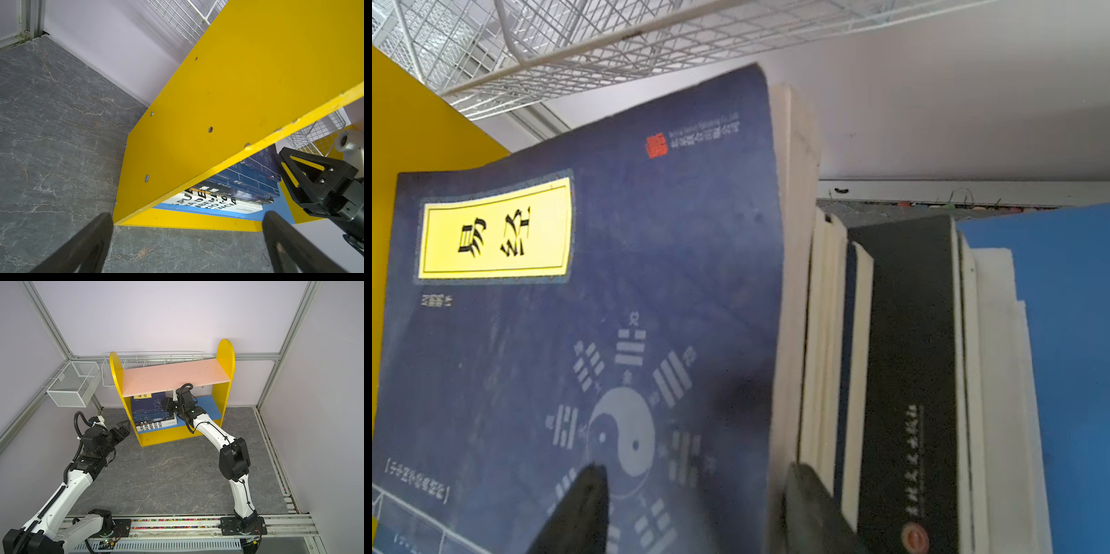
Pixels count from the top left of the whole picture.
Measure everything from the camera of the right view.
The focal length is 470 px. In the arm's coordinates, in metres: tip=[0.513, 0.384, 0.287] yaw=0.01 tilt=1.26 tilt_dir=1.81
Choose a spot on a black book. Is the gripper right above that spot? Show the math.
Black book: at (911, 362)
Spot straight below the gripper: (686, 491)
Error right in the image ~ 0.039 m
Error up in the image ~ 0.034 m
Image right, in the arm's axes = (cos(yaw), sin(yaw)) = (cos(0.01), sin(0.01)) = (1.000, 0.010)
Image up, in the arm's axes = (-sin(yaw), cos(yaw)) = (-0.010, 1.000)
Move = error right * image right + error up * image up = 0.039 * (1.000, 0.010) + 0.034 * (-0.010, 1.000) = (0.039, 0.034) m
Goal = tip + move = (0.513, 0.384) + (0.039, 0.034) = (0.552, 0.418) m
Length of the move = sqrt(0.039**2 + 0.034**2) = 0.052 m
Lined up (within 0.02 m)? 0.052 >= 0.02, so no
